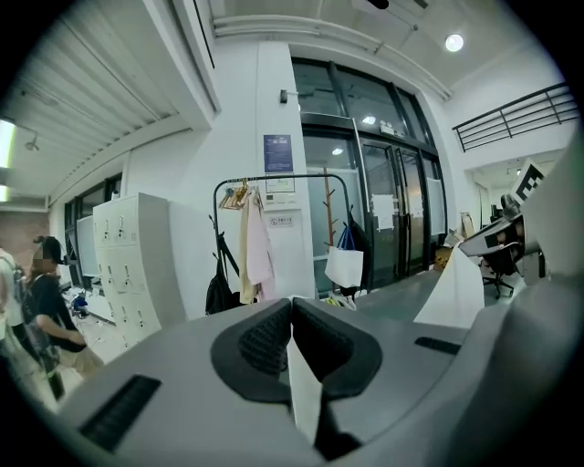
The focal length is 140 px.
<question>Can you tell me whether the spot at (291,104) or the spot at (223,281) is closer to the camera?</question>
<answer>the spot at (223,281)</answer>
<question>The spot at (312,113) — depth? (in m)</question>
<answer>1.66 m</answer>
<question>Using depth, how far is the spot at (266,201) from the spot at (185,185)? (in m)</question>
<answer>0.93 m</answer>
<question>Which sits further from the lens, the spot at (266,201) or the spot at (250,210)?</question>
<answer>the spot at (266,201)</answer>
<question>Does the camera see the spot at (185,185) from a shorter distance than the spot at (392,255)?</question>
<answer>yep</answer>
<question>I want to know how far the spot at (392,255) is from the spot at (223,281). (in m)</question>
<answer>2.56 m</answer>
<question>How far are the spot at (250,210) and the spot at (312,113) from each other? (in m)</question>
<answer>1.93 m</answer>
